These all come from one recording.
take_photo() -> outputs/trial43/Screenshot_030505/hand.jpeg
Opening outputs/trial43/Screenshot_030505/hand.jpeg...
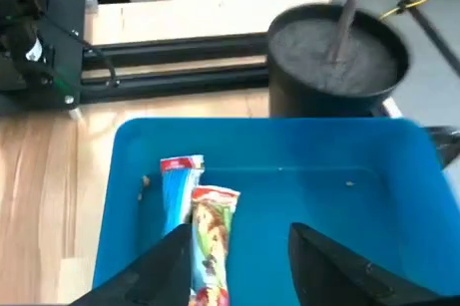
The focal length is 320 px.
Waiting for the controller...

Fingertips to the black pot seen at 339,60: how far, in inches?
8.7
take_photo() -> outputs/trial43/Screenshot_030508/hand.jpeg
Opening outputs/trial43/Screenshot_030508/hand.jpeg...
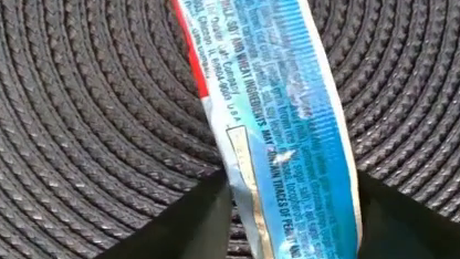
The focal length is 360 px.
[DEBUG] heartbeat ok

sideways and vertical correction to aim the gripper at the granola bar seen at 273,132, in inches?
0.2 left; 0.9 up
